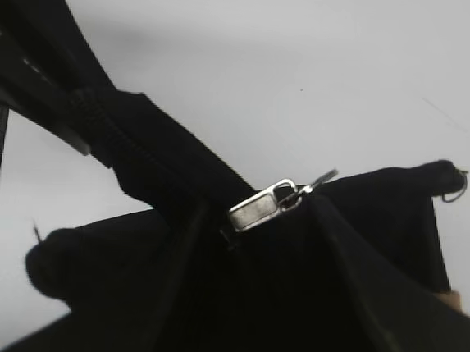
How should I move, left or right, to get my gripper in line with the black bag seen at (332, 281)?
[1] left [2] right
Answer: 2
